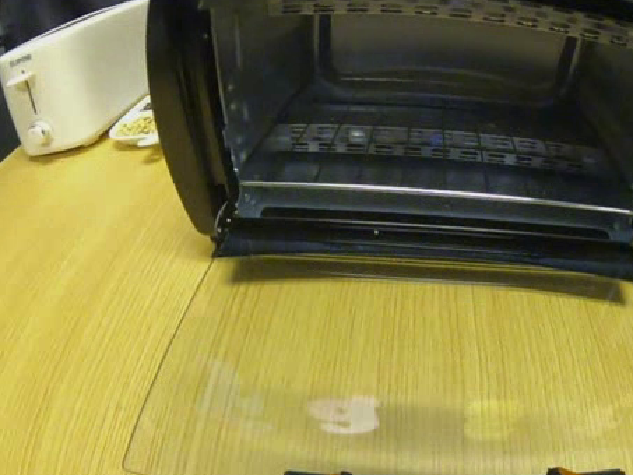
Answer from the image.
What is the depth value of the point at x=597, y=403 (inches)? The point at x=597, y=403 has a depth from the camera of 7 in.
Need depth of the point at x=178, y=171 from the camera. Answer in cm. The camera sees the point at x=178, y=171 at a depth of 24 cm.
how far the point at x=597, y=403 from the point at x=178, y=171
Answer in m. The real-world distance between the point at x=597, y=403 and the point at x=178, y=171 is approximately 0.26 m.
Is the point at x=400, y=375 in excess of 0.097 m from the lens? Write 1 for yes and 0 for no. 1
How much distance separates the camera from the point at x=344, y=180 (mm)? The point at x=344, y=180 lies at roughly 267 mm from the camera.
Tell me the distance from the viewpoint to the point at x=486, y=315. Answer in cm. In this image, the depth of the point at x=486, y=315 is roughly 23 cm.
